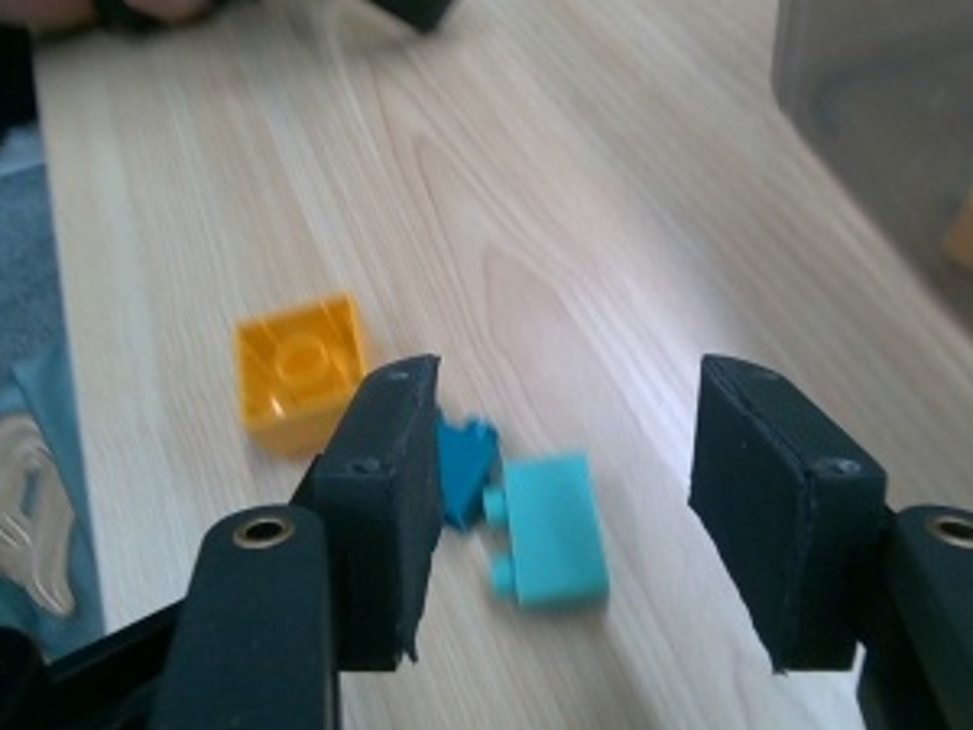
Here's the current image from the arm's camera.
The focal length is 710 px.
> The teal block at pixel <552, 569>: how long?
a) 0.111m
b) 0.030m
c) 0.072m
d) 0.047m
b
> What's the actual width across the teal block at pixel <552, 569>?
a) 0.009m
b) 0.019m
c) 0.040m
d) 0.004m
b
